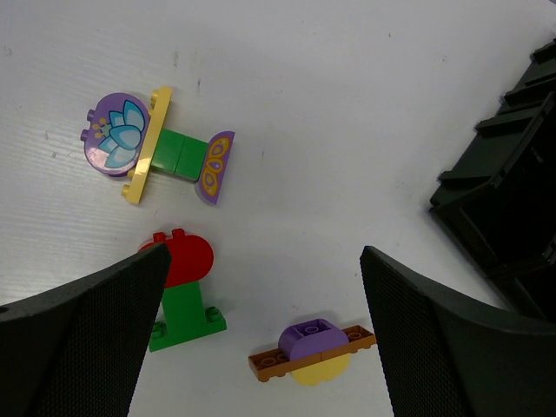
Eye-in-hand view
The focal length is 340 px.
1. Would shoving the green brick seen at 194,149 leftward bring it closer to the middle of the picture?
no
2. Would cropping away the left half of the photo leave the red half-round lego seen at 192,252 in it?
no
